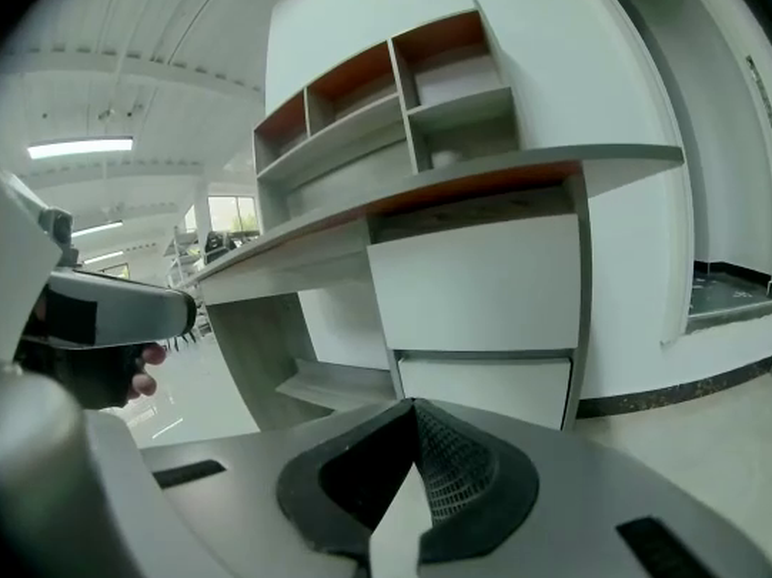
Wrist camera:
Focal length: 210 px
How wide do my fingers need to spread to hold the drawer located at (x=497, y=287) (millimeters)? 119 millimeters
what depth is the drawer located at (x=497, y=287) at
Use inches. 7 inches
